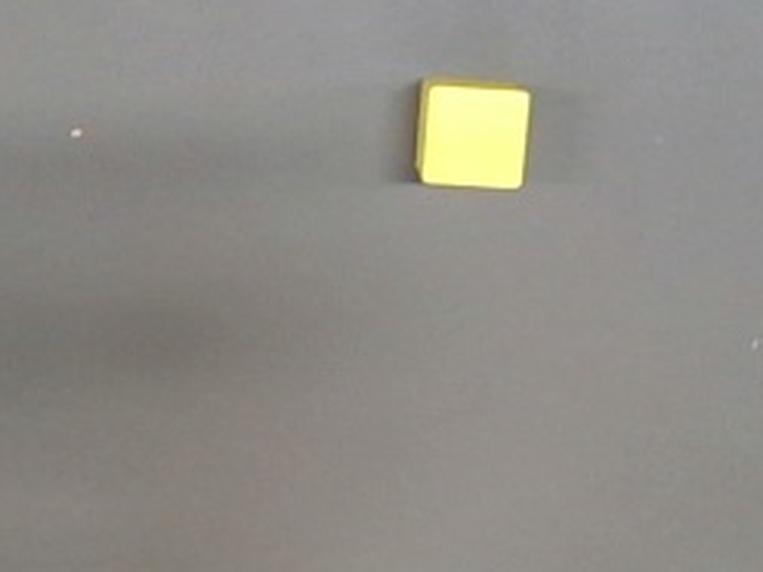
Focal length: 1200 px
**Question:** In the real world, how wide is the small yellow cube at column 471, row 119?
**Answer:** Roughly 53 mm

